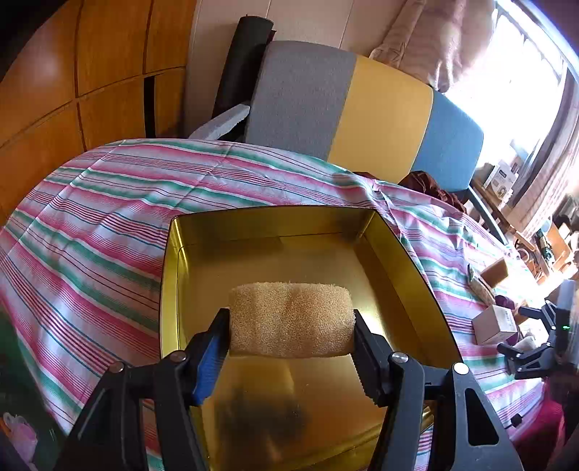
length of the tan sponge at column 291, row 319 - 0.06 meters
